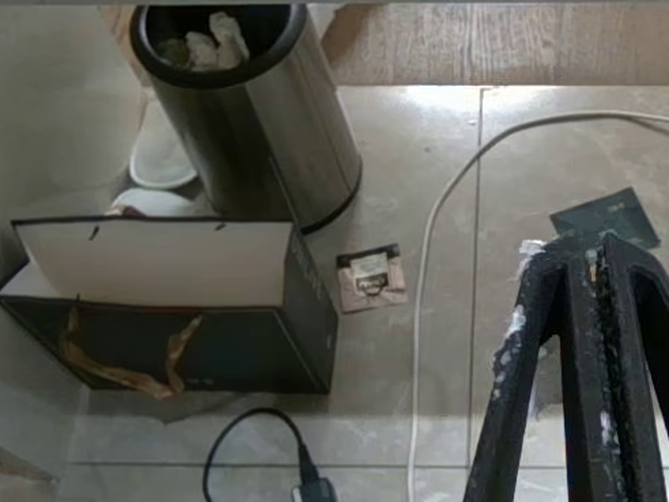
* **the spot at x=275, y=251 camera distance:** 1.1 m
* **depth reading for the spot at x=352, y=187:** 1.3 m
* **the spot at x=303, y=340 vs the spot at x=120, y=91 nearer:** The spot at x=303, y=340
* **the spot at x=303, y=340 distance from the spot at x=234, y=425:** 0.2 m
* **spatial distance the spot at x=352, y=187 to the spot at x=571, y=174:** 0.3 m
* **more remote of the spot at x=571, y=174 and the spot at x=375, y=18:** The spot at x=375, y=18
* **estimated depth of the spot at x=234, y=425:** 1.2 m
* **3D dist the spot at x=120, y=91 to the spot at x=375, y=18:** 0.4 m
